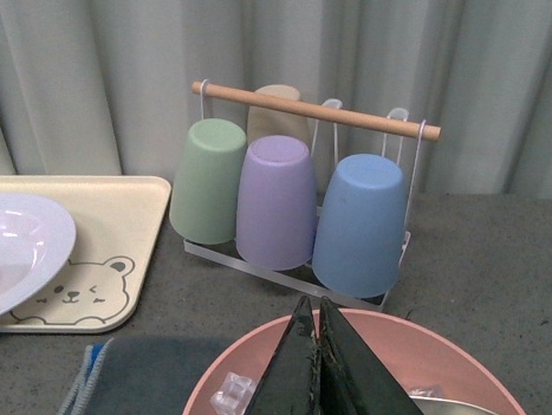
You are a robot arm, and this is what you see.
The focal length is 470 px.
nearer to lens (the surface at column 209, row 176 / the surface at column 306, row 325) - the surface at column 306, row 325
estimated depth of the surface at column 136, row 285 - 48.8 centimetres
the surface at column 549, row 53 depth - 56.9 centimetres
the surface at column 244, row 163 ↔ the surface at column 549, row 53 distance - 41.7 centimetres
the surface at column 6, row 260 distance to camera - 51.6 centimetres
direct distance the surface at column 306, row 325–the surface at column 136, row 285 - 43.2 centimetres
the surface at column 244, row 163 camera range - 41.2 centimetres
